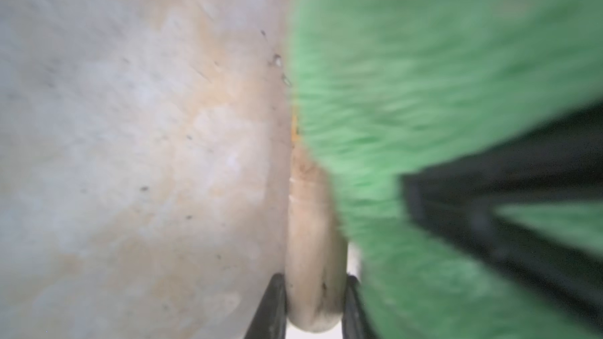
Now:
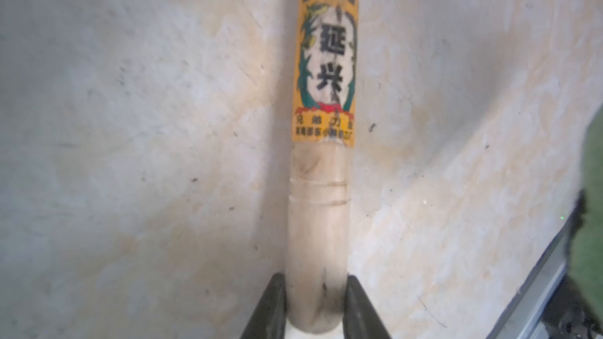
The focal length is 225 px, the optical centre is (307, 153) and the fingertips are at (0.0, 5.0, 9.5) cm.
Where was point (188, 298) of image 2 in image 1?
[144, 315]
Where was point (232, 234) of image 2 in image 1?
[191, 244]
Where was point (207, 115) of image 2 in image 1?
[155, 118]
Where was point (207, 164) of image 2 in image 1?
[158, 171]
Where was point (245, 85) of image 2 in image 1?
[197, 84]
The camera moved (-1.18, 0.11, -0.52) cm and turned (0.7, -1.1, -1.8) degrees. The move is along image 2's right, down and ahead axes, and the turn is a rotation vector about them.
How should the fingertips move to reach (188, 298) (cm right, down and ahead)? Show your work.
Match in image 1: (144, 315)
Lens distortion: small
Corrected for the turn = (144, 315) rotated by (-0.7, 1.1, 1.8) degrees = (144, 312)
Parallax in x = 144 - 188 = -44 px
Pixels from centre = 144 - 307 = -163 px
Depth = (focal length × move right - pixels from centre × move ahead) / parallax = (225 × (-1.18) - (-163) × (-0.52)) / (-44) = (-265.5 - 84.76) / (-44) = -350.26 / (-44) = 8.0 cm
Right of the camera ≈ -4.3 cm
Down from the camera ≈ 4.8 cm
From the fingertips = (right, down, depth) - fingertips = (-4.3, 4.8, 8.0) - (0.0, 5.0, 9.5) = (-4.3, -0.2, -1.5) cm
Would closing now pinch that exact spot? maybe
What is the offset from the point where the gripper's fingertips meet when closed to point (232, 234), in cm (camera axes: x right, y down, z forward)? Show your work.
Match in image 1: (191, 244)
Lens distortion: small
Corrected for the turn = (191, 244) rotated by (-0.7, 1.1, 1.8) degrees = (193, 243)
Parallax in x = 193 - 232 = -39 px
Pixels from centre = 193 - 307 = -114 px
Depth = (focal length × move right - pixels from centre × move ahead) / parallax = (225 × (-1.18) - (-114) × (-0.52)) / (-39) = (-265.5 - 59.28) / (-39) = -324.78 / (-39) = 8.3 cm
Right of the camera ≈ -2.8 cm
Down from the camera ≈ 2.8 cm
From the fingertips = (right, down, depth) - fingertips = (-2.8, 2.8, 8.3) - (0.0, 5.0, 9.5) = (-2.8, -2.2, -1.2) cm
Would closing now pinch that exact spot? no
